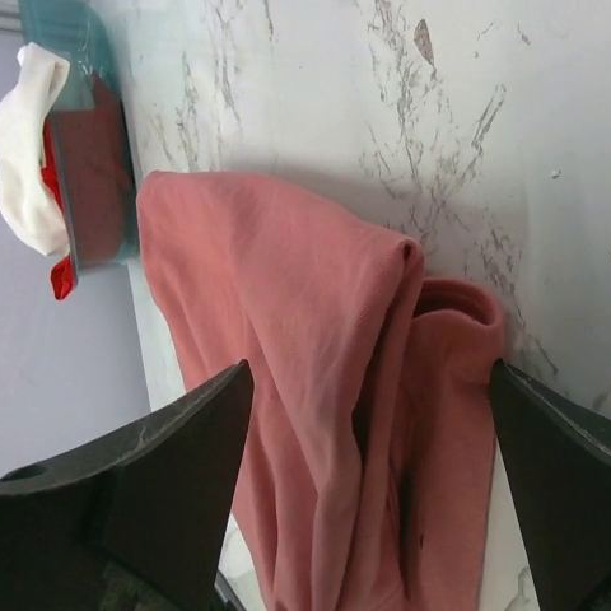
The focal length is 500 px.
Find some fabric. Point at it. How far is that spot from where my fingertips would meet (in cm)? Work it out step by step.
Where the fingertips would meet: at (371, 376), depth ≈ 14.9 cm
Fabric: at (31, 213), depth ≈ 56.5 cm
Forward = object depth - fingertip depth = 56.5 - 14.9 = 41.6 cm
Right of the fingertips ≈ -39.7 cm
Down from the fingertips ≈ -12.8 cm
Straight-line distance = √(forward² + right² + down²) = √(41.6² + (-39.7)² + (-12.8)²) = 58.9 cm
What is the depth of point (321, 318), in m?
0.152
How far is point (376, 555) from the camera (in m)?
0.162
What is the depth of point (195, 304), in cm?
29.1
